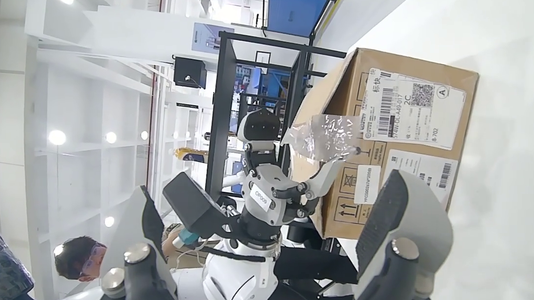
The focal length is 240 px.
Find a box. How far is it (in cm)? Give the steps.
Position in the image: (416, 109)
Edge pixels: (355, 238), (396, 55)
Span in pixels = √((396 - 355)² + (238 - 55)²) = 188 px
Actual span ≈ 23.7 cm
Distance = focal length × actual span / span in pixels = 240 × 23.7 / 188 = 30.3 cm
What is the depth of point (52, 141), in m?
3.327
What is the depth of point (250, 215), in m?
0.296
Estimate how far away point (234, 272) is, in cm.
32.8
